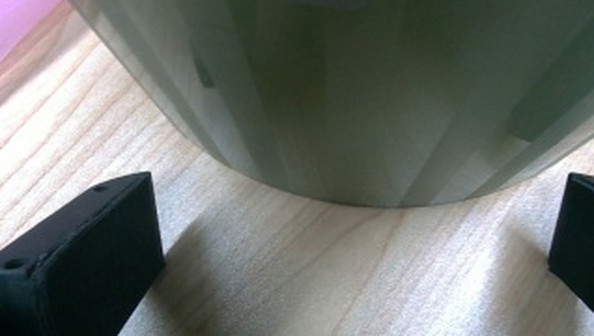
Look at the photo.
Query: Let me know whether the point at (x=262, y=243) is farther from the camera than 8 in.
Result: No.
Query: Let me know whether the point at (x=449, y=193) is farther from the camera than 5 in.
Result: No.
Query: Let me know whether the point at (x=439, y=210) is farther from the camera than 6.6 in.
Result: No.
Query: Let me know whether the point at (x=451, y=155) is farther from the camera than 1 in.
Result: Yes.
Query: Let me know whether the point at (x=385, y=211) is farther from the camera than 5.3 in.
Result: No.
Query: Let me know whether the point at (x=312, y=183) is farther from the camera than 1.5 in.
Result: Yes.
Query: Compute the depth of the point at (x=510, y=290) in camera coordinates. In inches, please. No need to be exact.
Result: I'd estimate 4 in.
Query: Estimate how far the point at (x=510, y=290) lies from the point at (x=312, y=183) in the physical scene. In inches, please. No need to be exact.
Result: Roughly 2 in.
